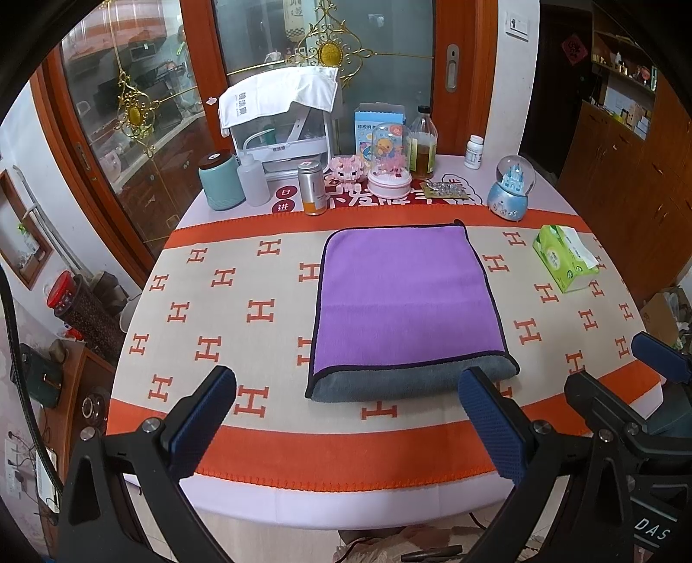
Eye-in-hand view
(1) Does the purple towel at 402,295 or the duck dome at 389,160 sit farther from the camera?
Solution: the duck dome
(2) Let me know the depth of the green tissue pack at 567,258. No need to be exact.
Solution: 38 cm
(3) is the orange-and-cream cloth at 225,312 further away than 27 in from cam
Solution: no
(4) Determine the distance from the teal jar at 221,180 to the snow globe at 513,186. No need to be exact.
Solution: 68 cm
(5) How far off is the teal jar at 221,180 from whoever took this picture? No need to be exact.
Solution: 55 cm
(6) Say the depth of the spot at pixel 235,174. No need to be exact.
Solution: 56 cm
